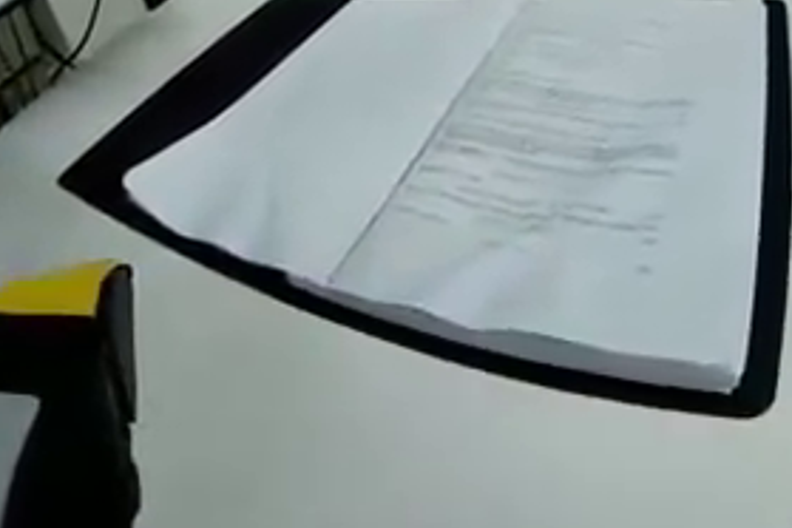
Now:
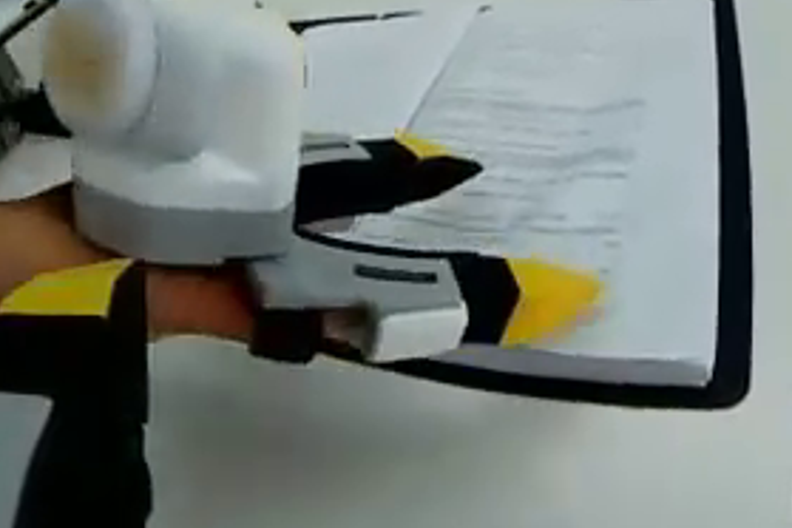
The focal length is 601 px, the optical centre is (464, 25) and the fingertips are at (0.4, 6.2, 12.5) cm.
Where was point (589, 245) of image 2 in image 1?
[627, 240]
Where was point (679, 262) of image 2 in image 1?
[716, 265]
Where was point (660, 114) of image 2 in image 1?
[706, 115]
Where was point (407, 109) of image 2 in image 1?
[452, 87]
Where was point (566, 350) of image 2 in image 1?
[596, 344]
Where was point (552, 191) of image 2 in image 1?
[594, 183]
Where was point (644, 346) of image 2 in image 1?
[675, 347]
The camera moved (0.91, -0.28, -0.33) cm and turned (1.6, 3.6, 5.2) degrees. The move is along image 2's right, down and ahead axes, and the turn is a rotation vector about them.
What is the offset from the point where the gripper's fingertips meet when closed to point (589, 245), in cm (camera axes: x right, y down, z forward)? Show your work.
Same point in image 1: (627, 240)
Lens distortion: too large to triangulate
Estimated depth ≈ 24.9 cm
Right of the camera ≈ 5.5 cm
Down from the camera ≈ 9.7 cm
From the fingertips = (right, down, depth) − fingertips = (5.5, 9.7, 24.9) − (0.4, 6.2, 12.5) = (5.1, 3.5, 12.4) cm
If I closed now, would that point be between the fingertips? no
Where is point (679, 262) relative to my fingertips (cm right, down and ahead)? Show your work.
Same point in image 1: (716, 265)
Lens distortion: too large to triangulate
Estimated depth ≈ 22.5 cm
Right of the camera ≈ 9.0 cm
Down from the camera ≈ 9.9 cm
From the fingertips = (right, down, depth) − fingertips = (9.0, 9.9, 22.5) − (0.4, 6.2, 12.5) = (8.6, 3.7, 10.0) cm
If I closed now, would that point be between the fingertips? no
